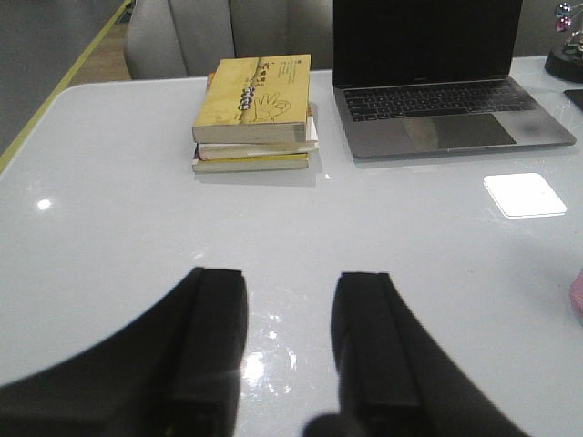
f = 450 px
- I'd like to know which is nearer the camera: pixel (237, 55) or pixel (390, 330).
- pixel (390, 330)
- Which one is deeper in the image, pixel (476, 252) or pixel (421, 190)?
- pixel (421, 190)
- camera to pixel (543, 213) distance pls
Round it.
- 0.51 m
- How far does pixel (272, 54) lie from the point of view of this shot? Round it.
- 1.07 m
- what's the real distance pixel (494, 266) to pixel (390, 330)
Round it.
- 0.41 m
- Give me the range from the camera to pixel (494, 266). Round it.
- 0.45 m
